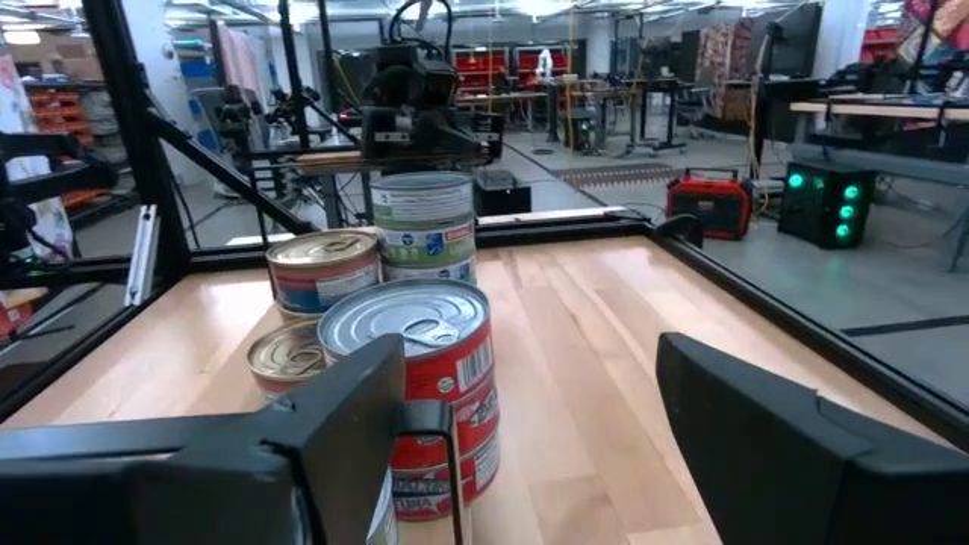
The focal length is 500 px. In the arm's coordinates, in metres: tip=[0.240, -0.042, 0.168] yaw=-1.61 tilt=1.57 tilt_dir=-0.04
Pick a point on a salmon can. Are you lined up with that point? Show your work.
Salmon can: at (421, 485)
Where the gripper would land if lowered vertically: below the picture
Error right in the picture ≈ -0.045 m
Error up in the picture ≈ 0.092 m
Picture right, in the arm's axes = (cos(yaw), sin(yaw)) = (cos(-1.61), sin(-1.61)) = (-0.039, -0.999)
Picture up, in the arm's axes = (-sin(yaw), cos(yaw)) = (0.999, -0.039)
Move = error right * picture right + error up * picture up = -0.045 * (-0.039, -0.999) + 0.092 * (0.999, -0.039) = (0.094, 0.041) m
Goal = tip + move = (0.240, -0.042) + (0.094, 0.041) = (0.334, -0.001) m
Length of the move = sqrt(0.094^2 + 0.041^2) = 0.103 m
Lined up (within 0.02 m)? 0.103 >= 0.02, so no
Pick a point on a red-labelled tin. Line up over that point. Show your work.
Red-labelled tin: at (418, 451)
Where the gripper would land if lowered vertically: below the picture
Error right in the picture ≈ -0.045 m
Error up in the picture ≈ 0.092 m
Picture right, in the arm's axes = (cos(yaw), sin(yaw)) = (cos(-1.61), sin(-1.61)) = (-0.039, -0.999)
Picture up, in the arm's axes = (-sin(yaw), cos(yaw)) = (0.999, -0.039)
Move = error right * picture right + error up * picture up = -0.045 * (-0.039, -0.999) + 0.092 * (0.999, -0.039) = (0.094, 0.041) m
Goal = tip + move = (0.240, -0.042) + (0.094, 0.041) = (0.334, -0.001) m
Length of the move = sqrt(0.094^2 + 0.041^2) = 0.103 m
Lined up to begin with (within 0.02 m)? 0.103 >= 0.02, so no
